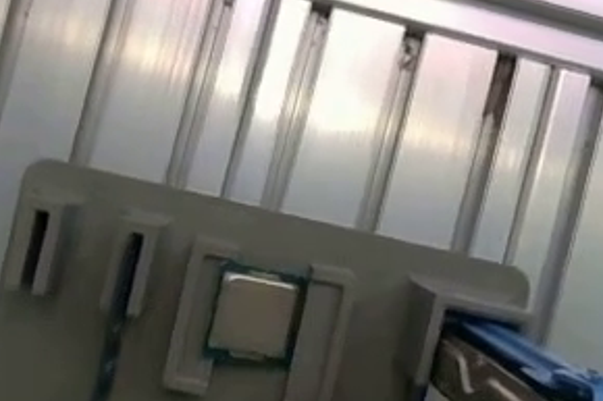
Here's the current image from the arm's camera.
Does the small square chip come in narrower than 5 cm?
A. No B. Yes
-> B.
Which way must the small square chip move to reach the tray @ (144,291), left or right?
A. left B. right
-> A.
